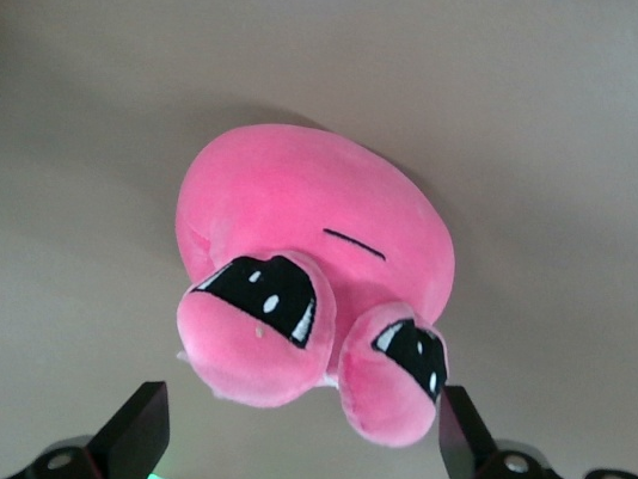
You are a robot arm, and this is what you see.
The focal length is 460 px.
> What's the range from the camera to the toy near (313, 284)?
Estimated at 18.8 cm.
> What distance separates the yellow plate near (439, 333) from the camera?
I can't see the yellow plate here.
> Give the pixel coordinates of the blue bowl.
I don't see a blue bowl.
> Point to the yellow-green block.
No yellow-green block in view, so I can't say.
